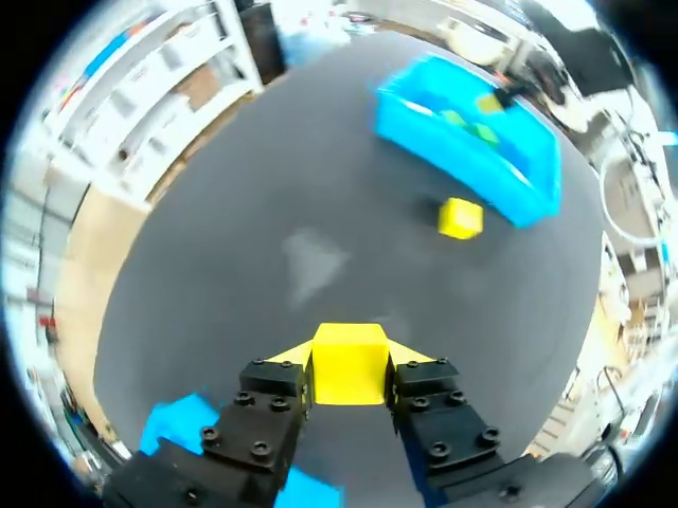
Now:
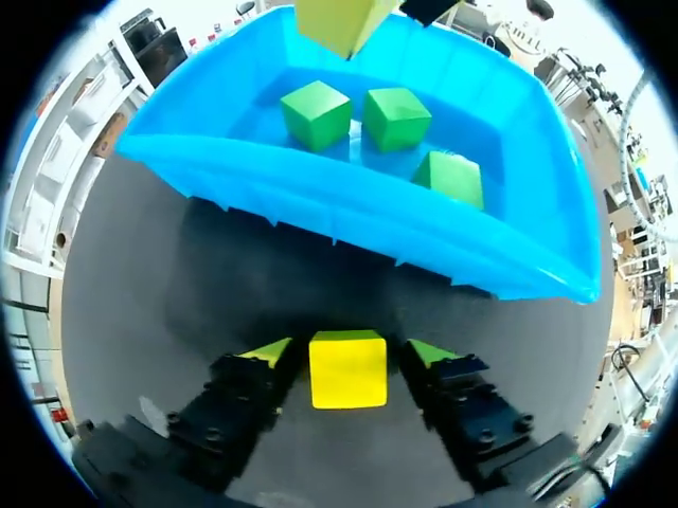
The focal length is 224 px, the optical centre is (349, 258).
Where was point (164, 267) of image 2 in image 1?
[362, 160]
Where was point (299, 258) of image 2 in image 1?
[440, 179]
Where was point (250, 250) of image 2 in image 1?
[418, 169]
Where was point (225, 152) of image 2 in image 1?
[455, 129]
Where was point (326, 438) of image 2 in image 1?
[438, 267]
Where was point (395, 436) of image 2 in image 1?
[470, 278]
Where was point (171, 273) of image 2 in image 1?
[367, 164]
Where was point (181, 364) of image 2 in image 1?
[362, 209]
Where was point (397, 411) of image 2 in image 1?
[472, 261]
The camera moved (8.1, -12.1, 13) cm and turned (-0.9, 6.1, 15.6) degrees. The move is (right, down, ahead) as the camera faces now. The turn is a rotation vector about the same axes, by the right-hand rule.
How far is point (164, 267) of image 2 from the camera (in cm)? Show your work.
Match in image 1: (362, 160)
Lens distortion: too large to triangulate
Depth by eye ~ 11.1 cm
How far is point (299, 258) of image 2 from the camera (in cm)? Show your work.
Match in image 1: (440, 179)
Lens distortion: too large to triangulate
Depth by eye ~ 11.8 cm
